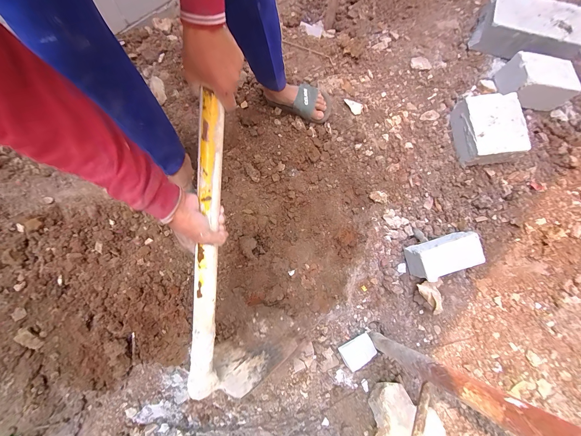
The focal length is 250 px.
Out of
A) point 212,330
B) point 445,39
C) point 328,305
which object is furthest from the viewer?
point 445,39

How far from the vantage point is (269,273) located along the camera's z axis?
777 millimetres

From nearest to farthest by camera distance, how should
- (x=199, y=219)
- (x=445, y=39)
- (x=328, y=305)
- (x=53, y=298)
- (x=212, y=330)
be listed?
(x=199, y=219), (x=212, y=330), (x=328, y=305), (x=53, y=298), (x=445, y=39)

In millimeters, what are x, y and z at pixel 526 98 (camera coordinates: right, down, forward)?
(778, -394, 829)

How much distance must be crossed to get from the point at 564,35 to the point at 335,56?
75.0 cm

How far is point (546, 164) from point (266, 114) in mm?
971

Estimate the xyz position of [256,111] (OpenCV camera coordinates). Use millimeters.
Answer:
(-125, -388, 919)

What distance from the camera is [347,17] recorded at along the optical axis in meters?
1.162

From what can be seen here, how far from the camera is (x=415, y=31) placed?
1037 millimetres

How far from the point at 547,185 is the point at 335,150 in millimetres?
696

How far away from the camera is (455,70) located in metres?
0.942

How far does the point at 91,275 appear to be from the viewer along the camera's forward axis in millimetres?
840

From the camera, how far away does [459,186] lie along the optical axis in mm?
866

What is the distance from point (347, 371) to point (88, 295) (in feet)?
2.818

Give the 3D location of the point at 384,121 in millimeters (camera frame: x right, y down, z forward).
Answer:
(329, -337, 879)

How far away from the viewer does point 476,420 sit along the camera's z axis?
734mm

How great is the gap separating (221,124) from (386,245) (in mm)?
667

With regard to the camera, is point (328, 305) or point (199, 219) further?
point (328, 305)

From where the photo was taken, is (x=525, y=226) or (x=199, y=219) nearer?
(x=199, y=219)

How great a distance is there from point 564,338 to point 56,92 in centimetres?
137.2

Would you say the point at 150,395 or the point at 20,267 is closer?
the point at 150,395

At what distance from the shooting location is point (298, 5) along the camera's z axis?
1.228 metres

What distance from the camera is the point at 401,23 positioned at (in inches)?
44.09
